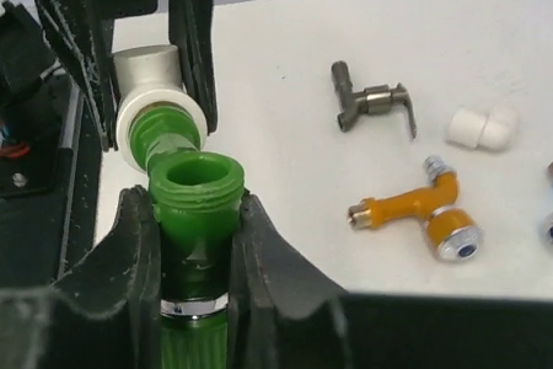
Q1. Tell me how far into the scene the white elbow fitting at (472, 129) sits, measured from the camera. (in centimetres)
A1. The white elbow fitting at (472, 129) sits about 45.9 centimetres away.

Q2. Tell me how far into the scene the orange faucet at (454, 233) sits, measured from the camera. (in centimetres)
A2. The orange faucet at (454, 233) sits about 37.6 centimetres away.

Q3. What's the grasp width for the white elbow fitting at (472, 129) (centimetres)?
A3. My estimate is 3.4 centimetres.

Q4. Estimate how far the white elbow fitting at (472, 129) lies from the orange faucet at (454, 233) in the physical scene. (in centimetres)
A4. Best guess: 13.4 centimetres.

